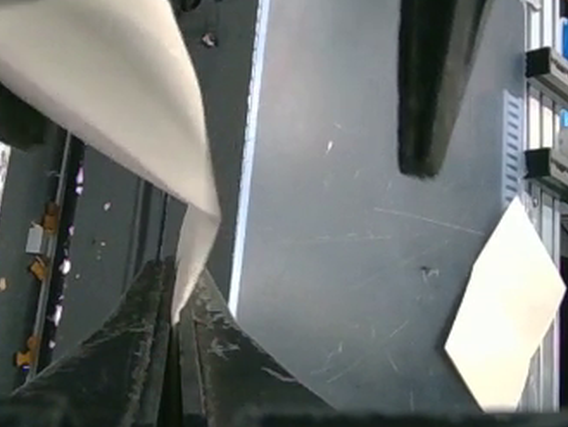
Q: Between the letter located at (113, 82) and the surface at (50, 191), which is nearer the lens?
A: The letter located at (113, 82) is closer to the camera.
Q: What's the distance from my viewpoint to the surface at (380, 305)? Answer in centimeters.
A: I'd say 59.2 cm.
Q: How far is the surface at (423, 132) from where the picture was taken? Answer in centimeters.
A: Depth: 10.3 cm.
Q: Tell me the distance between the camera and the surface at (31, 280). Answer in centimeters.
A: I'd say 39.4 cm.
